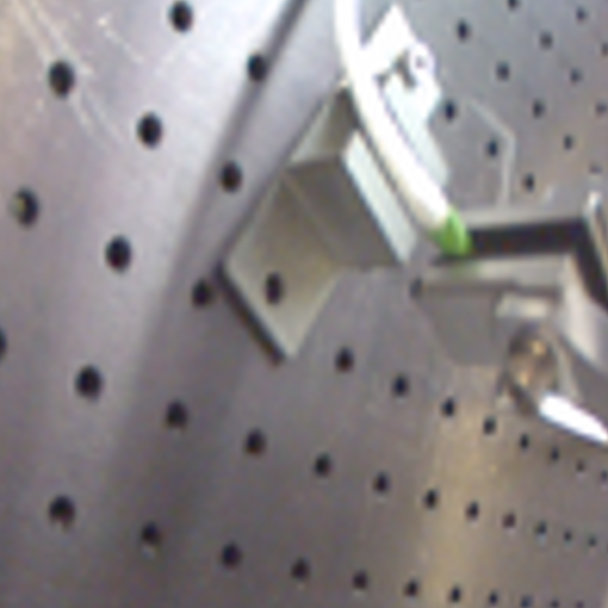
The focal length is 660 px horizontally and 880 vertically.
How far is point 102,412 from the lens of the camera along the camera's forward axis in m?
0.155

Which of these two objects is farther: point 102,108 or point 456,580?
point 456,580

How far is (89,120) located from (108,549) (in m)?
0.080

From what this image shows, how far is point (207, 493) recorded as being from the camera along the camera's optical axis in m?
0.173

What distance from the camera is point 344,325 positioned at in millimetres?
198

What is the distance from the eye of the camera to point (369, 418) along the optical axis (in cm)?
20.5

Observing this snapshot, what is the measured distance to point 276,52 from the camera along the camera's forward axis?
0.588 feet

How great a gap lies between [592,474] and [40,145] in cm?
26.6

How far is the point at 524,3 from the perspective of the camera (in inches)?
9.72

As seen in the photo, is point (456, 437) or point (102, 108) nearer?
point (102, 108)

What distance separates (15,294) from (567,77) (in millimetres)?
234

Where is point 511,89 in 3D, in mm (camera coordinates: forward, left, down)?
(242, -82, -63)

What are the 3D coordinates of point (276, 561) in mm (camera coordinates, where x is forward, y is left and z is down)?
(187, 8, 57)

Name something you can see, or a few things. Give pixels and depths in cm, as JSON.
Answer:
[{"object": "fixture", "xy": [325, 226], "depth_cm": 18.3}]

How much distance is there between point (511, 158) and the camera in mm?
243

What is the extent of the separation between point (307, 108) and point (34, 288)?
8.7 centimetres

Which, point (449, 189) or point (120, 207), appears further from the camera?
point (449, 189)

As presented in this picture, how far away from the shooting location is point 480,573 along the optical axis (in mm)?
244
